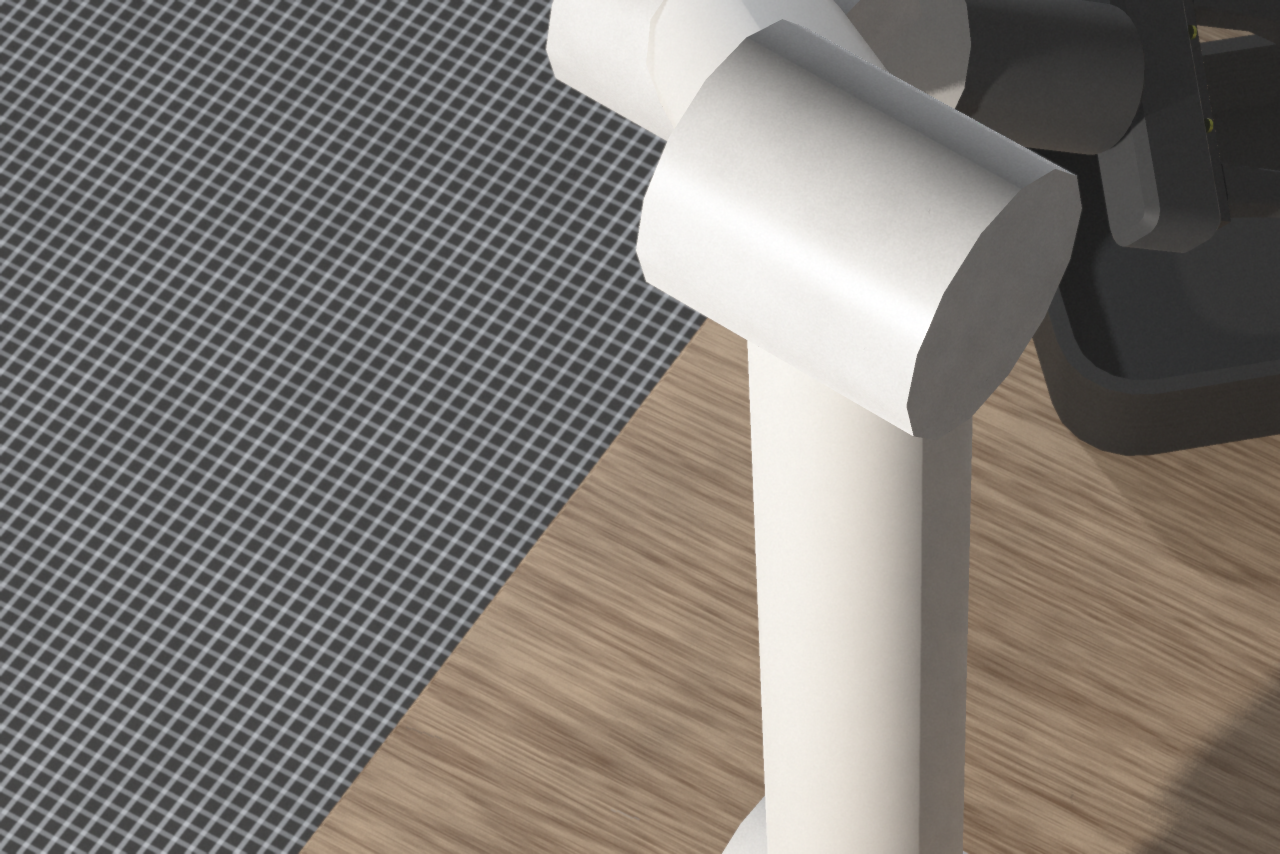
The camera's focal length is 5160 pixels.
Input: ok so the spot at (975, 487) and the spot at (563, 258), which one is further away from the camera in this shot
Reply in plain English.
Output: Looking at the spot at (975, 487) and the spot at (563, 258), the one further back is the spot at (563, 258).
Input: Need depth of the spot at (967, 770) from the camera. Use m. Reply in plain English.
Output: The camera sees the spot at (967, 770) at a depth of 1.9 metres.
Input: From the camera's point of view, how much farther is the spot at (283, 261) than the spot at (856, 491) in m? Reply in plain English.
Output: The additional distance from the camera to the spot at (283, 261), beyond the spot at (856, 491), is 1.8 metres.
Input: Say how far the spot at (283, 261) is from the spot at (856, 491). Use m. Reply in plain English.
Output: The spot at (856, 491) lies at a distance from the spot at (283, 261) of about 1.9 metres.
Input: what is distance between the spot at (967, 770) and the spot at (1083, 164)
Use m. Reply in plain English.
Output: A string stretched from the spot at (967, 770) to the spot at (1083, 164) would measure 0.3 metres.
